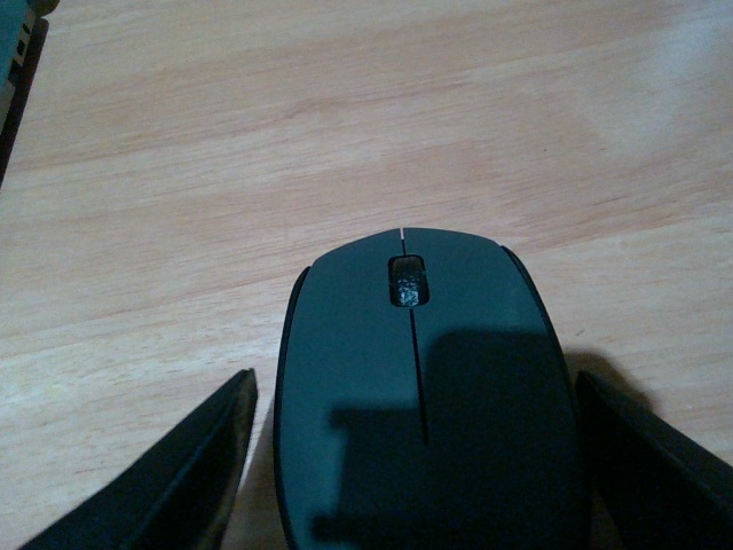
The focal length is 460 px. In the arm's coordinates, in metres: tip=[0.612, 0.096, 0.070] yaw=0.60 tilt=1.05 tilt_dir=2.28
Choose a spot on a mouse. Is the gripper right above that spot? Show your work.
Mouse: at (426, 426)
Spot straight below the gripper: (402, 382)
Gap right in the picture ~ 0.005 m
Gap up in the picture ~ -0.013 m
Picture right, in the arm's axes = (cos(yaw), sin(yaw)) = (cos(0.60), sin(0.60)) = (0.825, 0.565)
Picture up, in the arm's axes = (-sin(yaw), cos(yaw)) = (-0.565, 0.825)
Move = gap right * picture right + gap up * picture up = 0.005 * (0.825, 0.565) + (-0.013) * (-0.565, 0.825) = (0.011, -0.008) m
New position = tip + move = (0.612, 0.096) + (0.011, -0.008) = (0.623, 0.088) m
Distance to move = sqrt(0.011**2 + (-0.008)**2) = 0.014 m
Lined up (within 0.02 m)? 0.014 < 0.02, so yes
